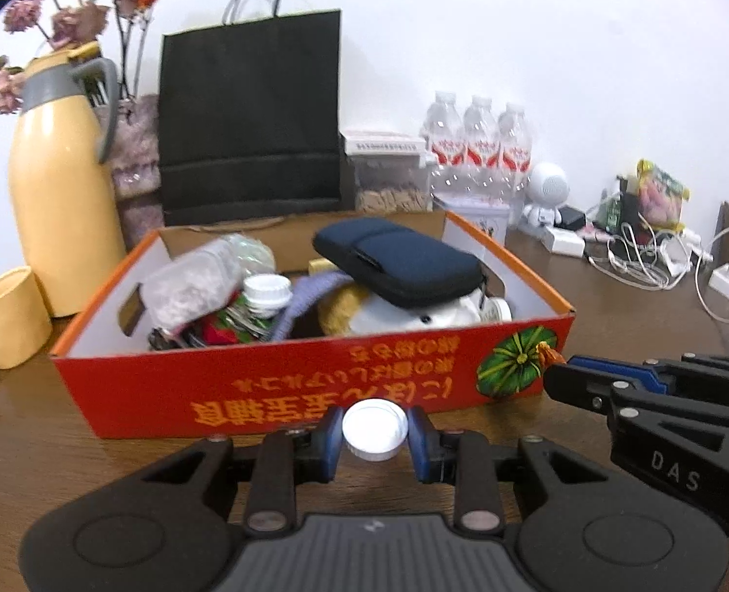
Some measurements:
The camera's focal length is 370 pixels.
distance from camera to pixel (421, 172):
0.46m
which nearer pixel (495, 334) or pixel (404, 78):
Pixel (495, 334)
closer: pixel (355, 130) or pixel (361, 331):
Pixel (361, 331)
